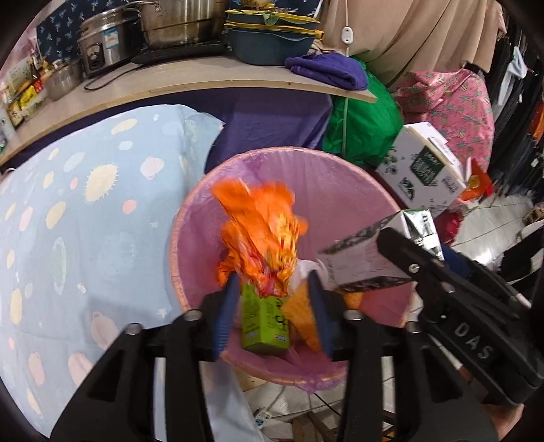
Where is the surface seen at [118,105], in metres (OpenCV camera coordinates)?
(-0.326, -0.242, 0.301)

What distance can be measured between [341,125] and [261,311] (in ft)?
1.864

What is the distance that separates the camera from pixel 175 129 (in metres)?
0.293

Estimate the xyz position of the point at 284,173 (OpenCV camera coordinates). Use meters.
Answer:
(0.015, -0.059, 0.258)

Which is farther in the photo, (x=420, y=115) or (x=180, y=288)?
(x=420, y=115)

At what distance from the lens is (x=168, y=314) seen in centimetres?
15.7

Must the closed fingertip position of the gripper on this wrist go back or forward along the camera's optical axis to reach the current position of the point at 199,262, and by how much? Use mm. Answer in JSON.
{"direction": "forward", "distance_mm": 69}

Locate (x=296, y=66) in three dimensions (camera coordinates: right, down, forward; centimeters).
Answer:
(5.3, -34.0, 37.0)

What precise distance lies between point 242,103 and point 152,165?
331 millimetres

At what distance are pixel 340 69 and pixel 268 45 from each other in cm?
16.8

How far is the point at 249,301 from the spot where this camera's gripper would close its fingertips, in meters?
0.110

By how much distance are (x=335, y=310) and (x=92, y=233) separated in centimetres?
25.5

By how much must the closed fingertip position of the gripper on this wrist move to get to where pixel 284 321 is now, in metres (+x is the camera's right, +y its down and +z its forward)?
(0.013, 0.073, 0.073)

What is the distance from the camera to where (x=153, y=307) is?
156 millimetres

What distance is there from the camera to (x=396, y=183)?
2.020ft

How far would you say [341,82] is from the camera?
0.354m

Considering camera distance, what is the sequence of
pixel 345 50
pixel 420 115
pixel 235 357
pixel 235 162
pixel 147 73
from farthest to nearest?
pixel 420 115
pixel 345 50
pixel 147 73
pixel 235 162
pixel 235 357

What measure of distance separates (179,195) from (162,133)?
136mm

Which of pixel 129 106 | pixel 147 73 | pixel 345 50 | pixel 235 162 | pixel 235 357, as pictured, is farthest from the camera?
pixel 345 50

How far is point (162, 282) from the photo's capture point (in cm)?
17.1

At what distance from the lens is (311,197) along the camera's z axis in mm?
278

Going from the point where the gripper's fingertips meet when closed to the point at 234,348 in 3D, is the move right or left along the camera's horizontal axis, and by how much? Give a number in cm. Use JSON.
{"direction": "left", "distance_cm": 3.0}

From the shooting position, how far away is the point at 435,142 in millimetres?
470

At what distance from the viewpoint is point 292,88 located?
0.360 metres

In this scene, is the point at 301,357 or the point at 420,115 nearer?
the point at 301,357

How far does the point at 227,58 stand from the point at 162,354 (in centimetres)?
60.4

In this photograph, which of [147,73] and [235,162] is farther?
[147,73]
